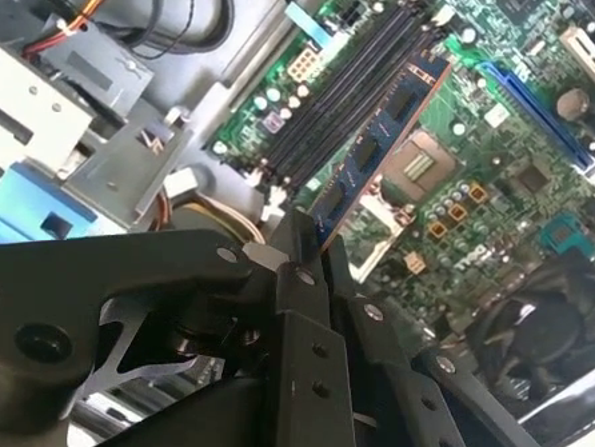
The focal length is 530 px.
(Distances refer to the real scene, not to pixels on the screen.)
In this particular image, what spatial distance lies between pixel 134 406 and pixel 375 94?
23.5 cm

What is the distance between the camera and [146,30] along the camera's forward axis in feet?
1.033

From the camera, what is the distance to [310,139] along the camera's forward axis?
354 millimetres

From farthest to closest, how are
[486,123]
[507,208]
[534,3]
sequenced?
[507,208] → [486,123] → [534,3]

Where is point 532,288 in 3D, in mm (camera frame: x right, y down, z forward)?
(153, 43, 343)

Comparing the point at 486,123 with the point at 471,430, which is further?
the point at 486,123

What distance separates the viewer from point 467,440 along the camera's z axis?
0.098 meters

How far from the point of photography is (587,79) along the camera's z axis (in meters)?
0.342

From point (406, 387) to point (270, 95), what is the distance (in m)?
0.277

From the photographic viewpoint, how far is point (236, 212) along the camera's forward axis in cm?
38.8

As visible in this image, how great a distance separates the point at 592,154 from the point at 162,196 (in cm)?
28.9

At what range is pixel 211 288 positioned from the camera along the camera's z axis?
0.101 metres

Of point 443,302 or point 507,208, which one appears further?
point 443,302

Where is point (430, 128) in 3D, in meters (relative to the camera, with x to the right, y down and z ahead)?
(0.088, -0.063, 0.358)

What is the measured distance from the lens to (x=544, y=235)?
38.7 centimetres

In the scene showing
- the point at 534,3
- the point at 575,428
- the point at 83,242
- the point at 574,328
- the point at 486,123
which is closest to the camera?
the point at 83,242

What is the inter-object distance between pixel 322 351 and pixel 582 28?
321mm

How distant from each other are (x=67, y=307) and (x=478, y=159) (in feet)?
1.098

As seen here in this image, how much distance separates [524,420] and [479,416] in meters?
0.216

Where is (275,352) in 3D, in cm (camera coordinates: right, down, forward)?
(-0.4, 2.2, 8.6)

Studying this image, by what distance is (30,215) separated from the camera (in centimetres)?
21.7

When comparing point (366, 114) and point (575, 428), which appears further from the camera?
point (366, 114)

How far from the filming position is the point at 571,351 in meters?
0.289
